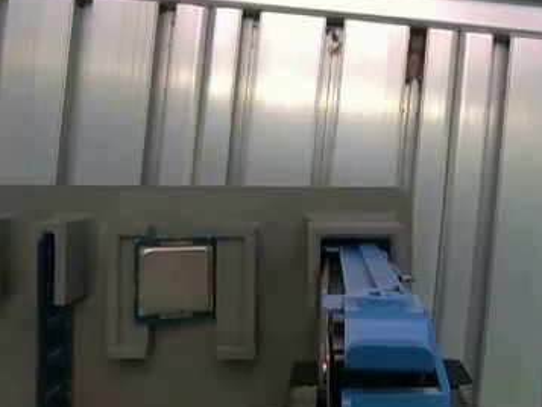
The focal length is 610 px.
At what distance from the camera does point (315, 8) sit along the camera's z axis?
0.28m

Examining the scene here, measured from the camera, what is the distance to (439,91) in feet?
0.91

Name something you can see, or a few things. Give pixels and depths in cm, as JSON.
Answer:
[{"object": "blue bracket", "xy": [377, 359], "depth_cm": 12.4}]

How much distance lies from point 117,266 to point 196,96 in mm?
85

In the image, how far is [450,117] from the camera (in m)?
0.28

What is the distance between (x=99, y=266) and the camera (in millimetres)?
282

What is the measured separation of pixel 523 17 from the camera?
27.1 centimetres

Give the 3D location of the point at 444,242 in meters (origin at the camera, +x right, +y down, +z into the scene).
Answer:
(0.082, 0.018, 0.281)

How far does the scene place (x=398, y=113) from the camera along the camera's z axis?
0.28m

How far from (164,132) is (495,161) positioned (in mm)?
158

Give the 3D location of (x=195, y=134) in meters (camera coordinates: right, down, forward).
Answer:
(-0.035, -0.033, 0.290)

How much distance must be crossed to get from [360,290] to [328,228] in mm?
81

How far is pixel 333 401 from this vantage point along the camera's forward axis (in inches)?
5.05

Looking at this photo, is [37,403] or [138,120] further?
[138,120]

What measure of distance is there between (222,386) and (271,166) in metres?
0.10

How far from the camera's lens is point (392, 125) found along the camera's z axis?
0.920 ft
